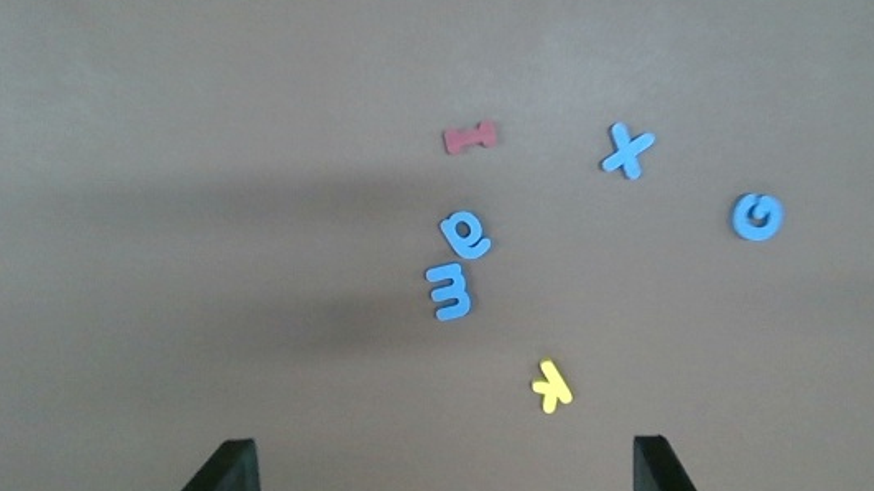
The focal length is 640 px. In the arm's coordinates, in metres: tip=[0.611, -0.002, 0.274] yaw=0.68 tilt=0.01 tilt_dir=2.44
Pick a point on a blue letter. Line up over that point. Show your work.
Blue letter: at (469, 246)
Spot straight below the gripper: (470, 259)
Gap right in the picture ≈ 0.000 m
Gap up in the picture ≈ 0.009 m
Picture right, in the arm's axes = (cos(yaw), sin(yaw)) = (cos(0.68), sin(0.68)) = (0.778, 0.629)
Picture up, in the arm's axes = (-sin(yaw), cos(yaw)) = (-0.629, 0.778)
Move = gap right × picture right + gap up × picture up = 0.000 × (0.778, 0.629) + 0.009 × (-0.629, 0.778) = (-0.006, 0.007) m
Goal = tip + move = (0.611, -0.002) + (-0.006, 0.007) = (0.605, 0.005) m
Length of the move = √((-0.006)² + 0.007²) = 0.009 m
Lined up before the move (within 0.02 m)? 0.009 < 0.02, so yes
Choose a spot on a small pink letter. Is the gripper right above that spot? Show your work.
Small pink letter: at (483, 134)
Spot straight below the gripper: (470, 259)
Gap right in the picture ≈ 0.010 m
Gap up in the picture ≈ 0.084 m
Picture right, in the arm's axes = (cos(yaw), sin(yaw)) = (cos(0.68), sin(0.68)) = (0.778, 0.629)
Picture up, in the arm's axes = (-sin(yaw), cos(yaw)) = (-0.629, 0.778)
Move = gap right × picture right + gap up × picture up = 0.010 × (0.778, 0.629) + 0.084 × (-0.629, 0.778) = (-0.045, 0.072) m
Goal = tip + move = (0.611, -0.002) + (-0.045, 0.072) = (0.566, 0.070) m
Length of the move = √((-0.045)² + 0.072²) = 0.085 m
Lined up (within 0.02 m)? 0.085 ≥ 0.02, so no
